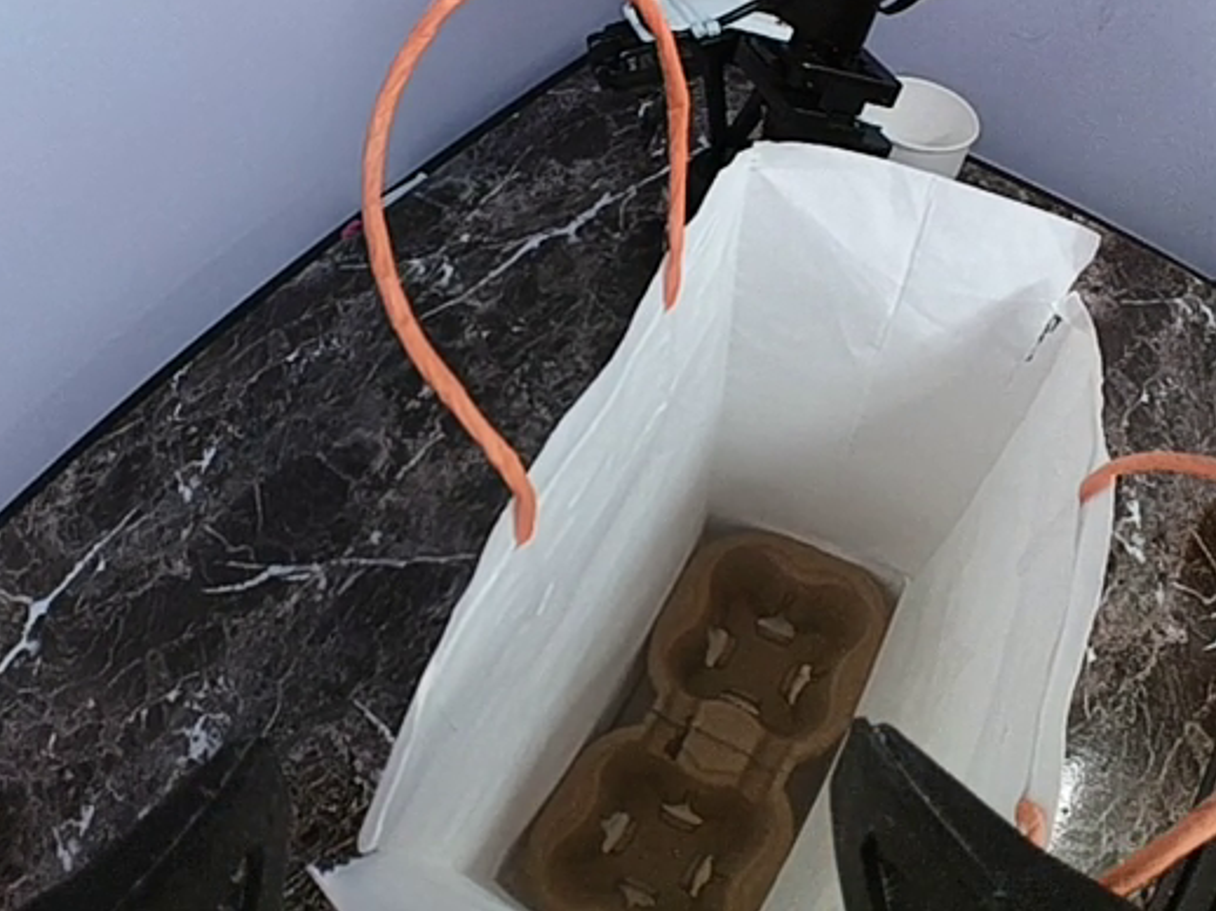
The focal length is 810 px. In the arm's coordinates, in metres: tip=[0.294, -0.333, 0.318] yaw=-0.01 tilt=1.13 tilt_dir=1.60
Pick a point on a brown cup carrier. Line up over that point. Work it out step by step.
Brown cup carrier: pixel (670, 815)
Where the gripper would land: (616, 889)
Error right in the image ≈ 0.028 m
Error up in the image ≈ 0.035 m
Image right, in the arm's axes = (cos(yaw), sin(yaw)) = (cos(-0.01), sin(-0.01)) = (1.000, -0.010)
Image up, in the arm's axes = (-sin(yaw), cos(yaw)) = (0.010, 1.000)
Move = error right × image right + error up × image up = 0.028 × (1.000, -0.010) + 0.035 × (0.010, 1.000) = (0.028, 0.035) m
Target = tip + move = (0.294, -0.333) + (0.028, 0.035) = (0.322, -0.298) m
Distance to move = √(0.028² + 0.035²) = 0.045 m
Lined up to begin with (within 0.02 m)? 0.045 ≥ 0.02, so no
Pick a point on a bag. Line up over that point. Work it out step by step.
Bag: pixel (862, 381)
Where the gripper would land: (616, 889)
Error right in the image ≈ 0.099 m
Error up in the image ≈ 0.147 m
Image right, in the arm's axes = (cos(yaw), sin(yaw)) = (cos(-0.01), sin(-0.01)) = (1.000, -0.010)
Image up, in the arm's axes = (-sin(yaw), cos(yaw)) = (0.010, 1.000)
Move = error right × image right + error up × image up = 0.099 × (1.000, -0.010) + 0.147 × (0.010, 1.000) = (0.100, 0.146) m
Target = tip + move = (0.294, -0.333) + (0.100, 0.146) = (0.394, -0.187) m
Distance to move = √(0.100² + 0.146²) = 0.177 m
Lined up to begin with (within 0.02 m)? 0.177 ≥ 0.02, so no
